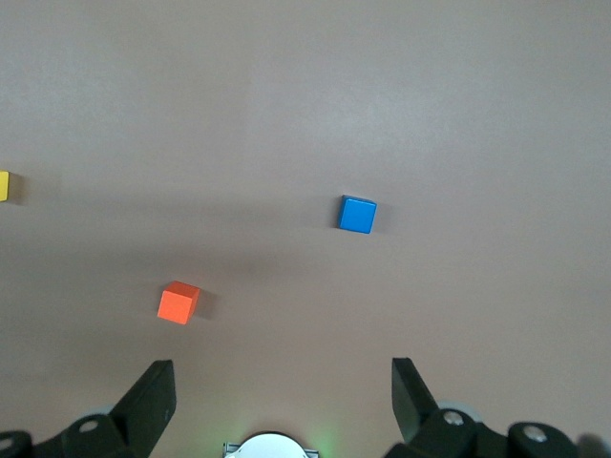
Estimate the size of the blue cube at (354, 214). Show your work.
Real size ≈ 5.9 cm
Edges: (338, 211), (374, 218)
Size in pixels = √((374 - 338)² + (218 - 211)²) = 37 px
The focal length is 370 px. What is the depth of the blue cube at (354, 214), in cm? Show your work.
Distance from the camera = focal length × real size / size in pixels = 370 × 5.9 / 37 = 59.0 cm
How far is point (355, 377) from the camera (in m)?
0.691
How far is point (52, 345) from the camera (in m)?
0.677
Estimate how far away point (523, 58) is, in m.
0.579
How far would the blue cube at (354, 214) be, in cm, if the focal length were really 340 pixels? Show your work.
Distance from the camera = focal length × real size / size in pixels = 340 × 5.9 / 37 = 54.2 cm
